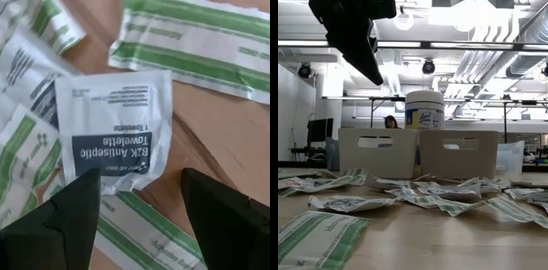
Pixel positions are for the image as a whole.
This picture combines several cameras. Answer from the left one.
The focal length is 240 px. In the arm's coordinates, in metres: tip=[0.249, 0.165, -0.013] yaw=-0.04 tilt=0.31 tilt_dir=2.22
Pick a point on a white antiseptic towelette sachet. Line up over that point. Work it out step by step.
White antiseptic towelette sachet: pixel (114, 128)
Where the gripper would land: (145, 175)
Gap right in the image ≈ -0.013 m
Gap up in the image ≈ 0.022 m
Image right, in the arm's axes = (cos(yaw), sin(yaw)) = (cos(-0.04), sin(-0.04)) = (0.999, -0.040)
Image up, in the arm's axes = (-sin(yaw), cos(yaw)) = (0.040, 0.999)
Move = gap right × image right + gap up × image up = -0.013 × (0.999, -0.040) + 0.022 × (0.040, 0.999) = (-0.012, 0.022) m
Goal = tip + move = (0.249, 0.165) + (-0.012, 0.022) = (0.237, 0.187) m
Distance to move = √((-0.012)² + 0.022²) = 0.025 m
Lined up already (within 0.02 m)? 0.025 ≥ 0.02, so no
